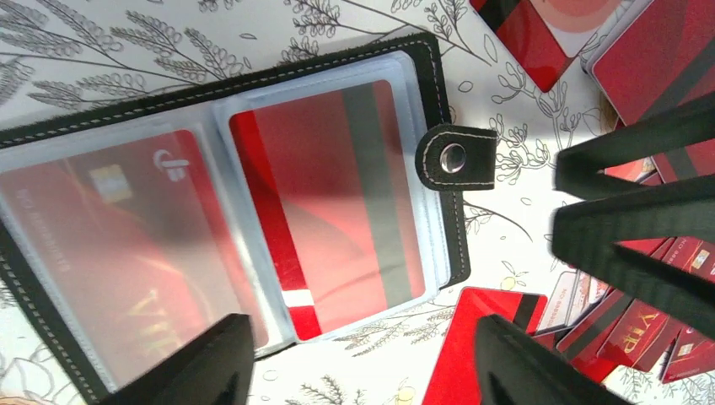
1. Okay, the point at (308, 86) versus the point at (575, 283): which one's closer to the camera?
The point at (308, 86).
2. If I'm looking through this camera, how far away is the point at (473, 325), in centimeters?
Around 17.8cm.
3. From where this photo was taken, how far away is the black card holder at pixel (228, 227), in centimeters?
Around 12.2cm.
4. What depth does the camera see the point at (185, 210) at, in centimeters?
Around 11.7cm.
5. depth of the point at (83, 386)
(in centimeters)
Around 12.8cm.
6. From this vantage point, how far off is the point at (580, 40), in centimeters?
Around 14.9cm.
